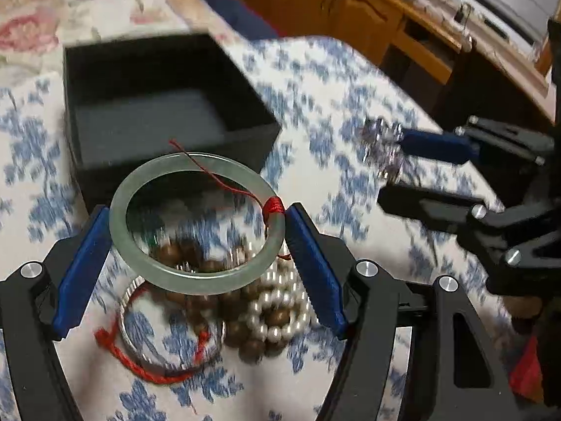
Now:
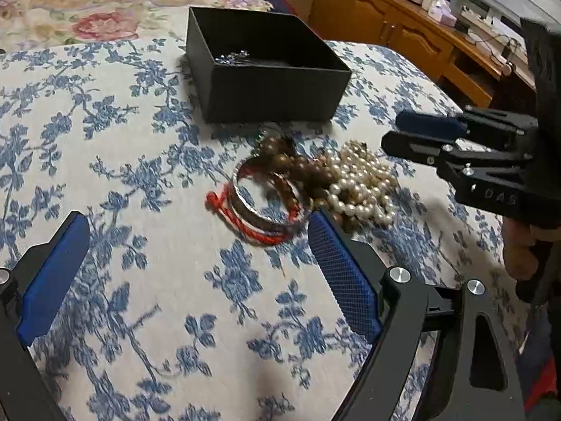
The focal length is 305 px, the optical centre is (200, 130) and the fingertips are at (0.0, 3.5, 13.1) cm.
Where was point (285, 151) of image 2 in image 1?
[188, 260]
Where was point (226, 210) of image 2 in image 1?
[118, 349]
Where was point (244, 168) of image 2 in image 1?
[138, 287]
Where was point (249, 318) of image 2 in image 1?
out of view
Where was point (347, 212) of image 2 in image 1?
[271, 339]
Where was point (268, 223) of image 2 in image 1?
[167, 369]
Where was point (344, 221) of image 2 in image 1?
[268, 347]
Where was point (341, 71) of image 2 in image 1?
[266, 127]
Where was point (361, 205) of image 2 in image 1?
[287, 325]
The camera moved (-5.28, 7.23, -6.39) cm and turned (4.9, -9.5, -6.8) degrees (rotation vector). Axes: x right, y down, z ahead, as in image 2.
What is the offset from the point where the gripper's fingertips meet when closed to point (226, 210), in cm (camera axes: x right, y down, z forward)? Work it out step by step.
In image 1: (118, 349)
Lens distortion: too large to triangulate
Depth ≈ 18.4 cm
Right of the camera = (x - centre x) · depth / focal length = (226 - 200) · 18.4 / 305 = 1.6 cm
Down from the camera = (y - centre y) · depth / focal length = (210 - 130) · 18.4 / 305 = 4.8 cm
From the fingertips = (right, down, depth) - fingertips = (1.6, 4.8, 18.4) - (0.0, 3.5, 13.1) = (1.6, 1.3, 5.3) cm
Is that point where the fingertips would close? no
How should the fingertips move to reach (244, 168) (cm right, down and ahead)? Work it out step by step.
In image 1: (138, 287)
Lens distortion: too large to triangulate
Depth ≈ 21.1 cm
Right of the camera = (x - centre x) · depth / focal length = (244 - 200) · 21.1 / 305 = 3.0 cm
Down from the camera = (y - centre y) · depth / focal length = (168 - 130) · 21.1 / 305 = 2.6 cm
From the fingertips = (right, down, depth) - fingertips = (3.0, 2.6, 21.1) - (0.0, 3.5, 13.1) = (3.0, -0.9, 8.0) cm
Is that point where the fingertips would close? no
